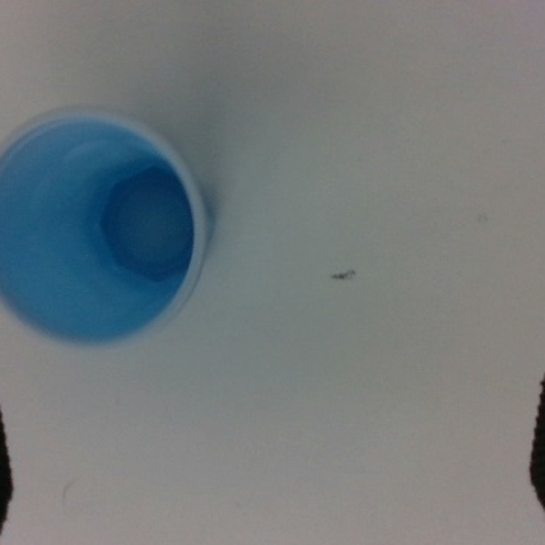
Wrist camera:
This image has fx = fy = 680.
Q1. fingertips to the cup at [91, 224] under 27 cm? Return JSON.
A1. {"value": true}

